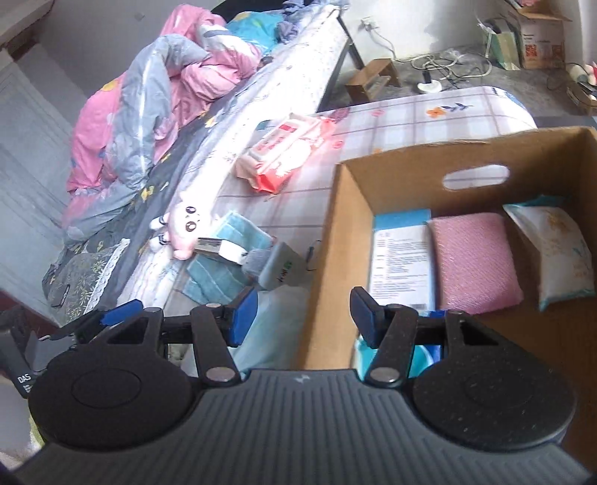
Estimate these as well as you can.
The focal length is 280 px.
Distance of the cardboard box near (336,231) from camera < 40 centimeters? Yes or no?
Yes
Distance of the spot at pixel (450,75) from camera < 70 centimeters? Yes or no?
No
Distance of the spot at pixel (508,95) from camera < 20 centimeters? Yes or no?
No
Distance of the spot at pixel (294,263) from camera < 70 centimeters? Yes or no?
Yes
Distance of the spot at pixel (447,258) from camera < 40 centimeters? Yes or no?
Yes
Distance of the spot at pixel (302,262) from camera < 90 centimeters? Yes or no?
Yes
